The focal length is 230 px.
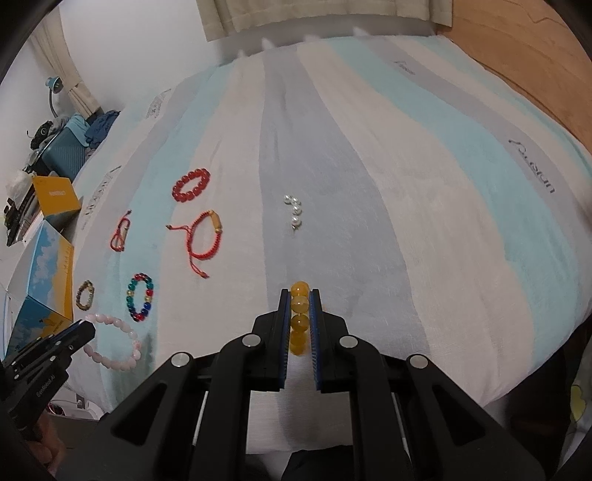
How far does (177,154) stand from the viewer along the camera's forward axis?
439mm

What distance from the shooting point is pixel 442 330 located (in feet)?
0.580

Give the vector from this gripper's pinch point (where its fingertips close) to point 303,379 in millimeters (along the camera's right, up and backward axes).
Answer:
(1, -88, -49)

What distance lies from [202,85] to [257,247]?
2.964 feet

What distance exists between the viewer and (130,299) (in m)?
0.250

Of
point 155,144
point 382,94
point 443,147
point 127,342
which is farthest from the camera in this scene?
point 155,144

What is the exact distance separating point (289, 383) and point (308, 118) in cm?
44.2

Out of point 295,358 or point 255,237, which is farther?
point 255,237

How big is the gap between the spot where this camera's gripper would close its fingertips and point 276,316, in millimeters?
37

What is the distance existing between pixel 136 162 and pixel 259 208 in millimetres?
487

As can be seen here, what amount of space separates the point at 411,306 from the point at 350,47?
1.023 m

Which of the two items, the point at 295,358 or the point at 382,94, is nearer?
the point at 295,358

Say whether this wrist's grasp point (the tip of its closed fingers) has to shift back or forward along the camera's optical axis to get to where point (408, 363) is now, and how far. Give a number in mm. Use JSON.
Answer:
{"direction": "back", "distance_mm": 67}

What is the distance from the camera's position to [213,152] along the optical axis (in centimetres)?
40.2

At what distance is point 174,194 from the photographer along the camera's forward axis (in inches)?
13.65

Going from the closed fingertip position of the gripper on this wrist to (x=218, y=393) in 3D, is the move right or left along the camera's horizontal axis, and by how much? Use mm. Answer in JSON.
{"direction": "left", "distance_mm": 24}

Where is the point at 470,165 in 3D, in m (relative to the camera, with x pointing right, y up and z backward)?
(0.267, 0.118, -0.272)

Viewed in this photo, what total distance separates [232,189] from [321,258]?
17.5 centimetres

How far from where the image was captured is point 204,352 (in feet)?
0.666

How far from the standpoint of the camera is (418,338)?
7.05 inches

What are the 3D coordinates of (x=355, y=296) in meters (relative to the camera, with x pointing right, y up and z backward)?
(0.052, -0.054, -0.213)

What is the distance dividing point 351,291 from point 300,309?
11.2 centimetres

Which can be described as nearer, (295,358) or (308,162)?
(295,358)

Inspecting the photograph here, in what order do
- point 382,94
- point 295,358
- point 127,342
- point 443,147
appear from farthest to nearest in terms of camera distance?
1. point 382,94
2. point 443,147
3. point 127,342
4. point 295,358

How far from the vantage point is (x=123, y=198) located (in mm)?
397

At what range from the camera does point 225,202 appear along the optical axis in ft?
1.012

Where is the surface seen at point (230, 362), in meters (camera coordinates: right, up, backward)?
(-0.023, -0.039, -0.063)
